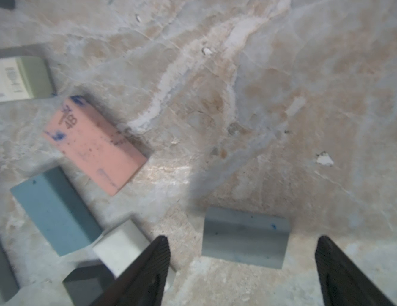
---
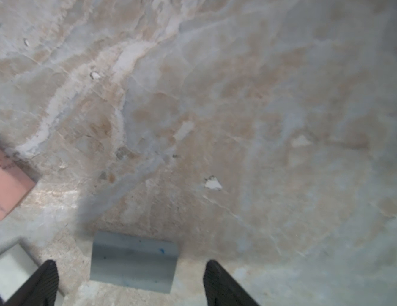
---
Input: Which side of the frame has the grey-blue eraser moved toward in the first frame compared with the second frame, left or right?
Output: Right
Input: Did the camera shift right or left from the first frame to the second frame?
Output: Right
